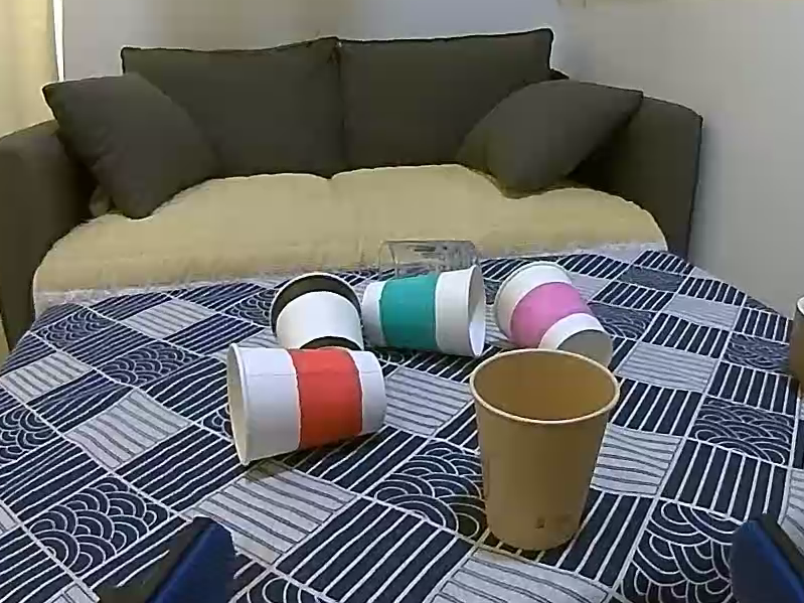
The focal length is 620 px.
If the arm drove the camera straight at either of the pink-banded cup at (x=549, y=312) or the brown paper cup at (x=541, y=448) at the same speed, which would leave less time to stop before impact?
the brown paper cup
If the camera rolled a half turn around its lens axis, which side of the image would the brown paper cup at (x=541, y=448) be on, right or left?
left
In the camera image, which way does the gripper travel when it goes straight from the teal-banded cup at (x=426, y=310) over to the red-banded cup at (x=305, y=401): left or right?
left
If x were measured rightward from the left edge, which of the brown paper cup at (x=541, y=448) and the image centre would have the higher x, the centre or the object?
the object
If you extend the line from the teal-banded cup at (x=426, y=310) through the pink-banded cup at (x=549, y=312) beyond the pink-banded cup at (x=549, y=312), does it keep heading right or left horizontally?
right
Suppose a calibration error shifted a marker from the black-banded cup at (x=315, y=312) to the pink-banded cup at (x=549, y=312). In which direction is the shift, left or right?
right
